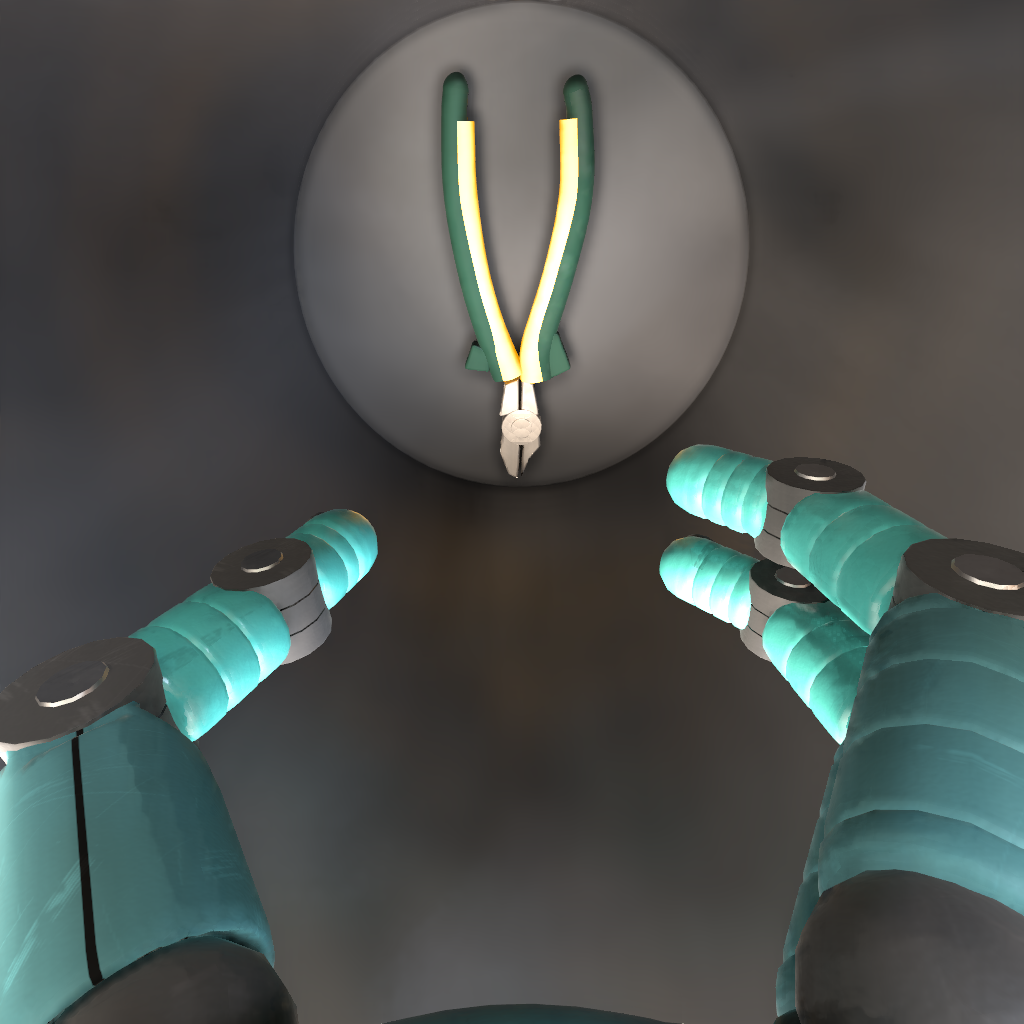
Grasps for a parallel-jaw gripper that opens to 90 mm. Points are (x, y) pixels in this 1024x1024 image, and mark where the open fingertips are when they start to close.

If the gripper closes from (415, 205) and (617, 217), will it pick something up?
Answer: Yes

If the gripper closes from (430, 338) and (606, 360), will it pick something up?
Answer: Yes

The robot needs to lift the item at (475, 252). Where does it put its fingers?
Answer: [[439, 310], [588, 317]]

